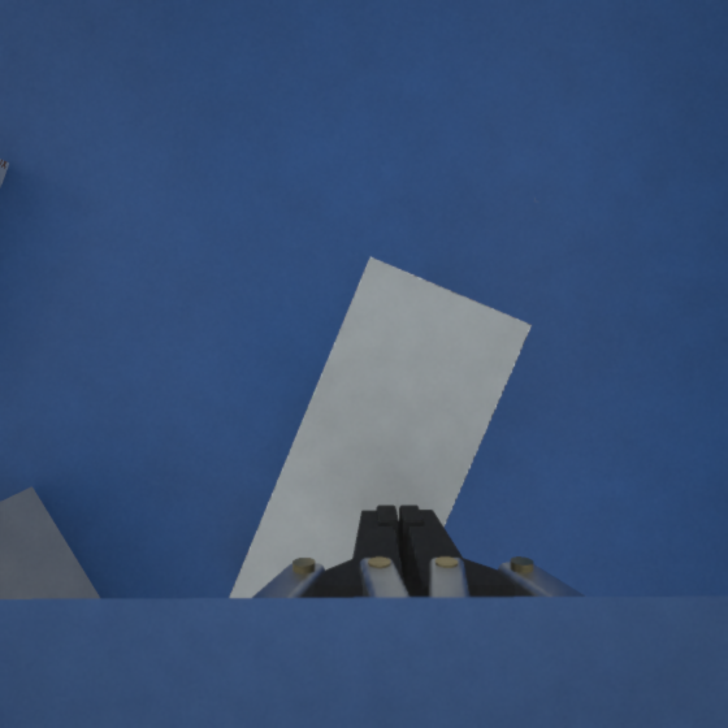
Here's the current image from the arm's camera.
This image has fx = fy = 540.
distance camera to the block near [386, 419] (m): 0.167
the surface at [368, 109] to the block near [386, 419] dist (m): 0.112
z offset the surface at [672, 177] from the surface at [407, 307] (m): 0.031
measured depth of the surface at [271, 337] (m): 0.198
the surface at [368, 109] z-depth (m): 0.193
